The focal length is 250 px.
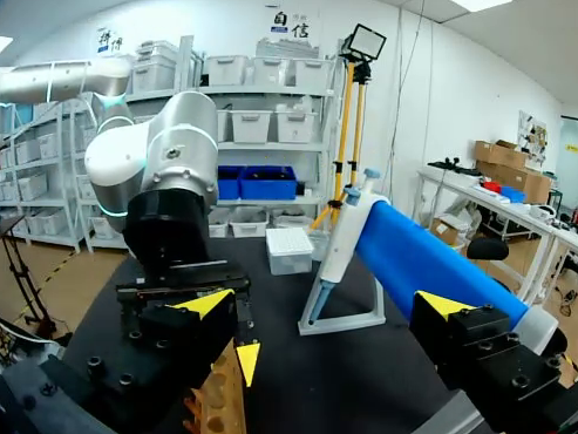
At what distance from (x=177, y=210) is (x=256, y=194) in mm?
1661

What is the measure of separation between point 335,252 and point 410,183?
8.813ft

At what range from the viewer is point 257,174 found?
7.121 ft

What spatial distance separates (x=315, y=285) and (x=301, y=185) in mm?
1626

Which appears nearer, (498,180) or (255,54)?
(255,54)

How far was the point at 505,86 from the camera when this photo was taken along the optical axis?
2168 mm

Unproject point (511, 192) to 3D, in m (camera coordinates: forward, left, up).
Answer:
(1.313, -1.684, 0.170)

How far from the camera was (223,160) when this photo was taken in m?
2.273

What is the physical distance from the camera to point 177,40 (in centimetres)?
178.6

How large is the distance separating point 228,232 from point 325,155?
1.119 m

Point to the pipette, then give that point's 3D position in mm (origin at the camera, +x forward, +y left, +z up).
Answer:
(348,229), at (274, -67, -14)

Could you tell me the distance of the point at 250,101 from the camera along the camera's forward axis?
1.991 metres

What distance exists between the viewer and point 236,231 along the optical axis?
193.2 cm

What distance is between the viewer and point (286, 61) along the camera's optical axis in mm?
1576

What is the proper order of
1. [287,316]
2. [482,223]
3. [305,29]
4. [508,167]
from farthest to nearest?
[482,223], [508,167], [305,29], [287,316]

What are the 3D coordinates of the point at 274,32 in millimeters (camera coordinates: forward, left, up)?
(1868, 204, 1731)

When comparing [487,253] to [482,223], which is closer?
[487,253]

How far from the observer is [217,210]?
7.207ft
